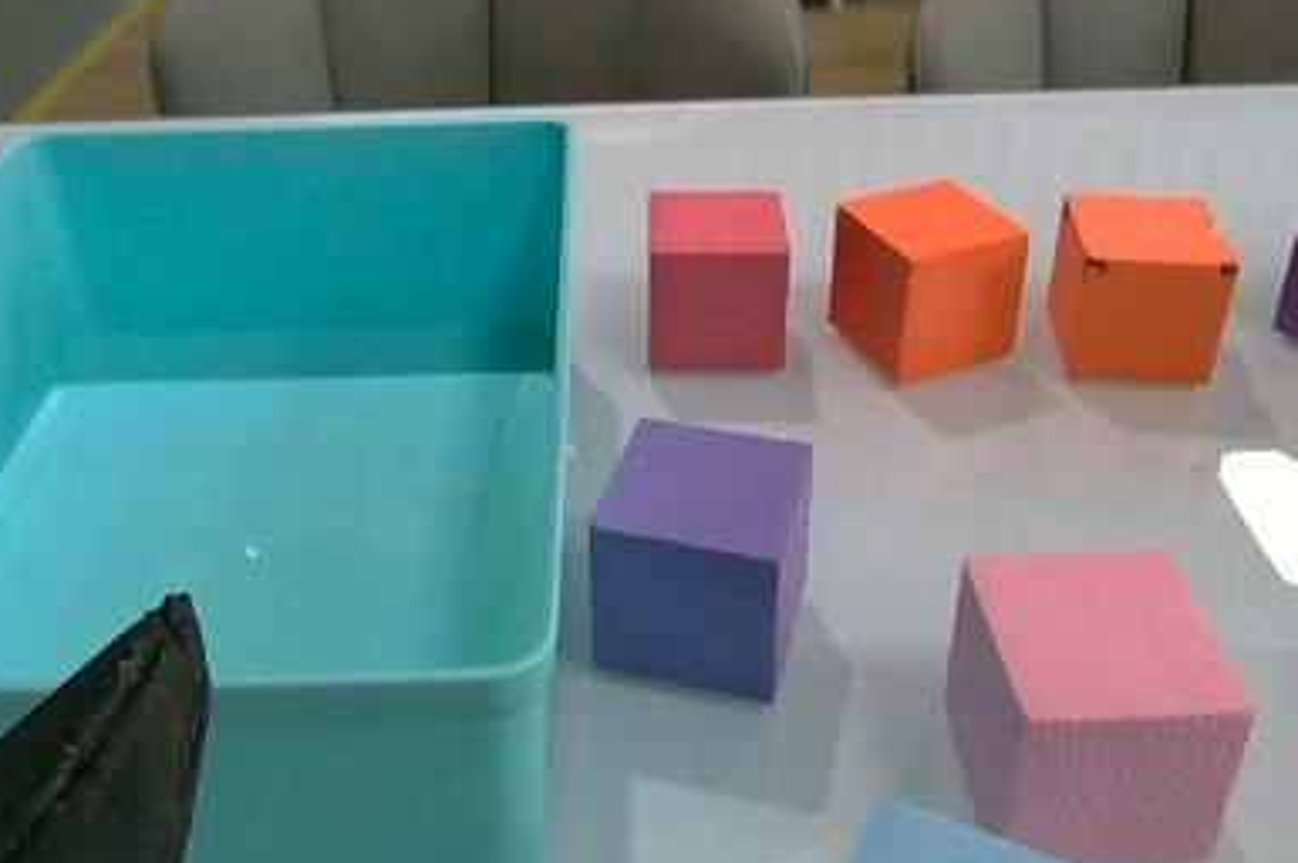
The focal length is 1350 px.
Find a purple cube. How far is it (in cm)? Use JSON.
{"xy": [699, 527], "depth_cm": 40.2}
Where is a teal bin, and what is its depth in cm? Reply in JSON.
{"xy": [241, 369], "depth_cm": 59.7}
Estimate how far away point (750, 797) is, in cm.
39.7
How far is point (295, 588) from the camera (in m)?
0.477
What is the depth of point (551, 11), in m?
1.031
